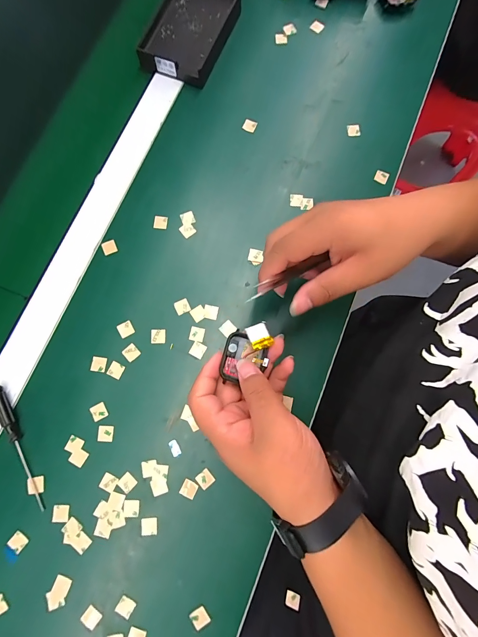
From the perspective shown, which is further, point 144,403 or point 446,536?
point 144,403

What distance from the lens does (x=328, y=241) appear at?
23.1 cm

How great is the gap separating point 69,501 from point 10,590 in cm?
9.3

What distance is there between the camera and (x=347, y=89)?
0.395 m

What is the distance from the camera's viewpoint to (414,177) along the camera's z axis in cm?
125.1

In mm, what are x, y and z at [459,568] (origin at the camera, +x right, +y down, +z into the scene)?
(126, 144, 173)

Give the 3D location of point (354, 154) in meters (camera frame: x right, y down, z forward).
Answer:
(0.143, -0.204, 0.375)

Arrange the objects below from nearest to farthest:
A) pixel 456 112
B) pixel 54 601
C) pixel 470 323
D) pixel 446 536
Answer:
pixel 446 536 < pixel 470 323 < pixel 54 601 < pixel 456 112

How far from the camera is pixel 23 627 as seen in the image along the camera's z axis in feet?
0.874

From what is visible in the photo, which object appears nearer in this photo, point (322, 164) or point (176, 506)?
point (176, 506)

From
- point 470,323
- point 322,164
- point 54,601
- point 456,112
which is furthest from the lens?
point 456,112

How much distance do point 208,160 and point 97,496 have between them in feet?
1.311

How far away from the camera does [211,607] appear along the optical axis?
0.921 ft

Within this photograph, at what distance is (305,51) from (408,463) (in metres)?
0.498

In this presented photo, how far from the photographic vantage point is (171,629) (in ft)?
0.904

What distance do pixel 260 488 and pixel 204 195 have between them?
0.313 metres

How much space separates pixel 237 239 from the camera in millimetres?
348

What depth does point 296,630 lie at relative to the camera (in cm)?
35.1

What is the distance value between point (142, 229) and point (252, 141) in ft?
0.591

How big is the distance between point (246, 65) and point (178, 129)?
0.429 feet

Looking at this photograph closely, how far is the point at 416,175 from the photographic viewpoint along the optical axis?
124.7cm

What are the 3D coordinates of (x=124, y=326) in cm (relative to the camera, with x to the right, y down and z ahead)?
(-12.9, 0.9, 32.3)

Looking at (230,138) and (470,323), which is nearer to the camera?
(470,323)
